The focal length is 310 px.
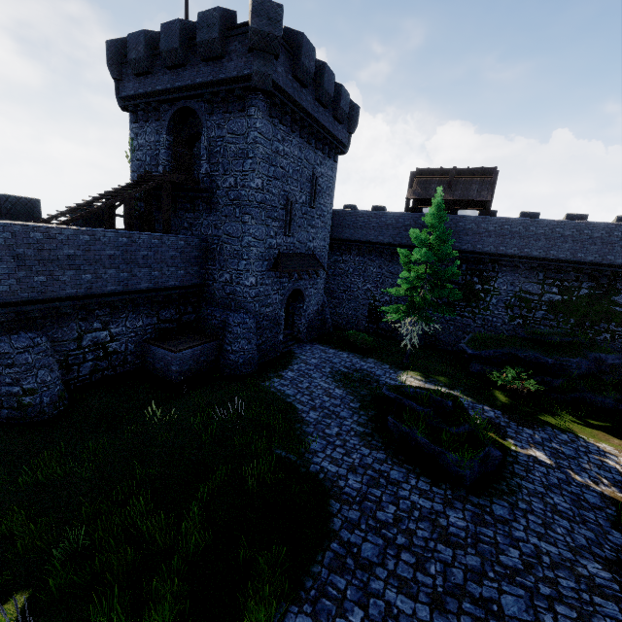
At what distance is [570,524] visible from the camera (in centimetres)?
841

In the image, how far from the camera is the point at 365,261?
2781cm

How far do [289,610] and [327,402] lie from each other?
8.41 metres

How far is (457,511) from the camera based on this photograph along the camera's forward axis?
8297 millimetres

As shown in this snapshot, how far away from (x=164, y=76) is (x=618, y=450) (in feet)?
90.1

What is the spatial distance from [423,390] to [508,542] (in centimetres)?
526

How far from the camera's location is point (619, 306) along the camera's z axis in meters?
20.5

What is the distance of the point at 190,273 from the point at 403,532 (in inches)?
579

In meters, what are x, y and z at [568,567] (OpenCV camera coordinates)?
(5.61, 5.59, 6.79)

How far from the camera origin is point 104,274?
12.8 meters

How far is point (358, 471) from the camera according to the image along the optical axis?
31.9ft

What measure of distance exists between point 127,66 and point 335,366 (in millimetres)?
20857

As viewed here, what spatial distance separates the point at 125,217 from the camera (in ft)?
46.7

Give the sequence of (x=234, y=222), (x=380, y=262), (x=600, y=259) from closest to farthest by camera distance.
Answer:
(x=234, y=222)
(x=600, y=259)
(x=380, y=262)

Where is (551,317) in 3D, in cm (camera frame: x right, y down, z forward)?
(1717, 45, 2220)

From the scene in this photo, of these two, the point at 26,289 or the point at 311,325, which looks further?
the point at 311,325

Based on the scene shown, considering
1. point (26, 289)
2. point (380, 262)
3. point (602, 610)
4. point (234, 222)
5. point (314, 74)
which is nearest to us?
point (602, 610)

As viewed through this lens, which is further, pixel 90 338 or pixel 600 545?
pixel 90 338

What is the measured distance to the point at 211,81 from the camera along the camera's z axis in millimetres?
15078

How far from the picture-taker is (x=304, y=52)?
15.3 metres

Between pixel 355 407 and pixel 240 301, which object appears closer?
pixel 355 407

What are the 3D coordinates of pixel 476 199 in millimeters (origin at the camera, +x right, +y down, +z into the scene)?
(12163, -8168, 22828)

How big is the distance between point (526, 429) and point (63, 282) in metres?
19.6
